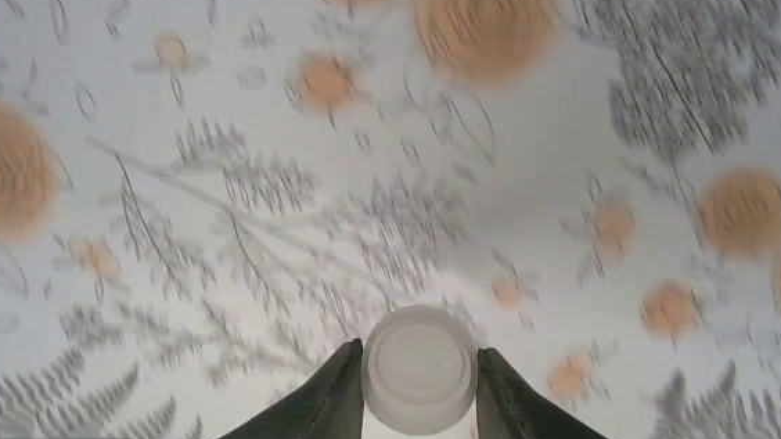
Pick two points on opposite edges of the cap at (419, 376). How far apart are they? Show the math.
Actual size ≈ 3.6 cm
Edge pixels: (419, 306), (419, 435)
Size in pixels = 435 - 306 = 129 px
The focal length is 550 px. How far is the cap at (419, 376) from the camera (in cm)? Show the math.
Depth = focal length * actual size / size in pixels = 550 * 3.6 / 129 = 15.3 cm
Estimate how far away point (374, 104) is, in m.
0.172
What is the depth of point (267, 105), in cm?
17.3
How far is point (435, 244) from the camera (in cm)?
18.6
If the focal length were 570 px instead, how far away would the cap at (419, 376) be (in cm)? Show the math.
Depth = focal length * actual size / size in pixels = 570 * 3.6 / 129 = 15.9 cm
